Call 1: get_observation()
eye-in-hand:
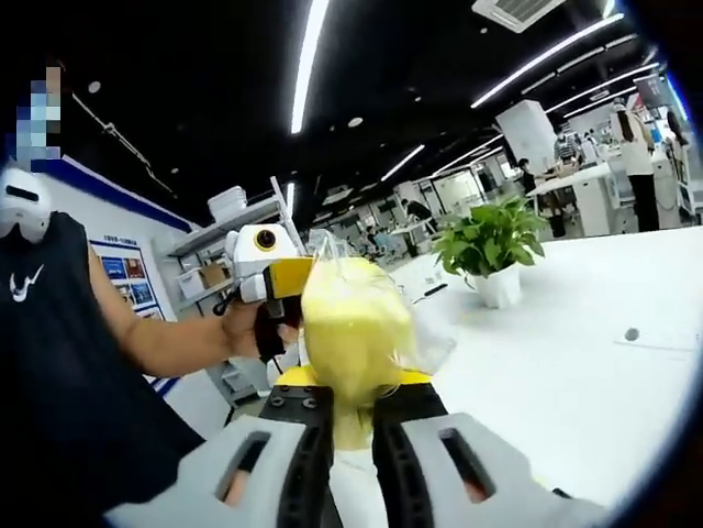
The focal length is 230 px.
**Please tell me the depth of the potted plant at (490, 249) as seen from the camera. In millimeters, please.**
507

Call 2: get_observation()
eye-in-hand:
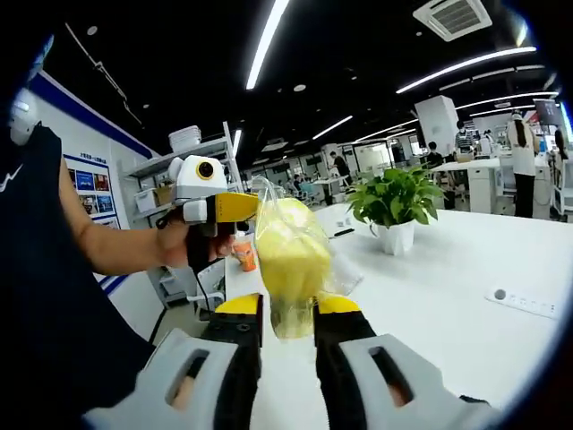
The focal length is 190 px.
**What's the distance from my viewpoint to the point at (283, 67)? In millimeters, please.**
2287

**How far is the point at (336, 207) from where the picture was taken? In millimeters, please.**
1773

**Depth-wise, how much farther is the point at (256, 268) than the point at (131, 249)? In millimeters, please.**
670

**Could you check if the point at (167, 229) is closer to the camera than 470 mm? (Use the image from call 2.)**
yes

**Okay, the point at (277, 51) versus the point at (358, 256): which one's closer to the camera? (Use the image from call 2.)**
point at (358, 256)

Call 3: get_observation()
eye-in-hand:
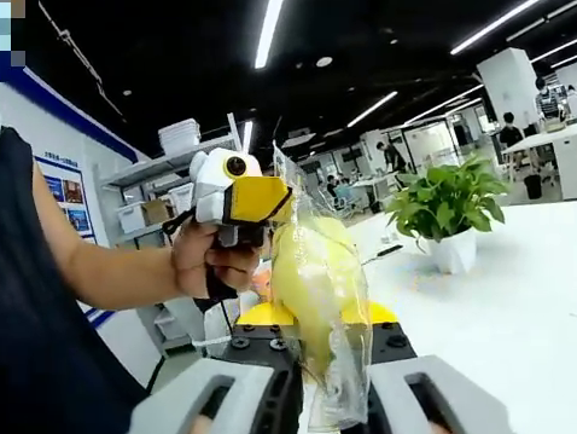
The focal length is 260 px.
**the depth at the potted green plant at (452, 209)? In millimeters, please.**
559

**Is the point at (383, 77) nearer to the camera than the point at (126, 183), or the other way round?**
point at (126, 183)

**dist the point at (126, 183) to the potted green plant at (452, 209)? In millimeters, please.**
2883

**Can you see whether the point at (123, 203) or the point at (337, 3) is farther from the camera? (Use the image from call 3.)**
point at (123, 203)

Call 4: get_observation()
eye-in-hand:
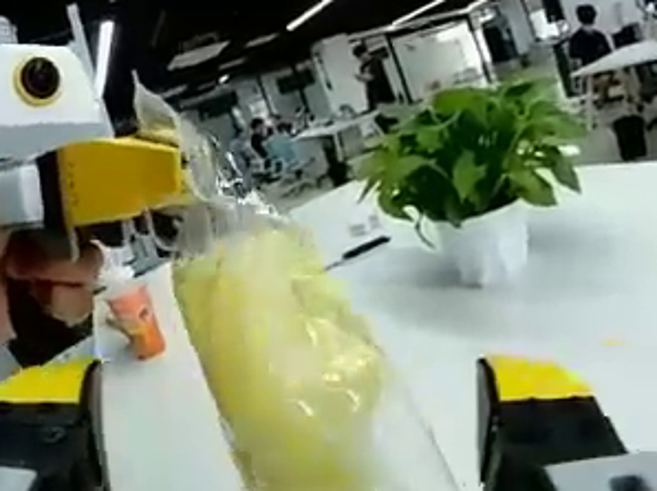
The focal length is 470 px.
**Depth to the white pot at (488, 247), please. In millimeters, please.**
696

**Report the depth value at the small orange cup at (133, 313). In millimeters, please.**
872

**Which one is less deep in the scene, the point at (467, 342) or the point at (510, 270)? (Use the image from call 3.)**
point at (467, 342)

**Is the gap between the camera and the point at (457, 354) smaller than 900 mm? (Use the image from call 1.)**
yes

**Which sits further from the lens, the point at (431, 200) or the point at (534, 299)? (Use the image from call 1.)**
point at (431, 200)

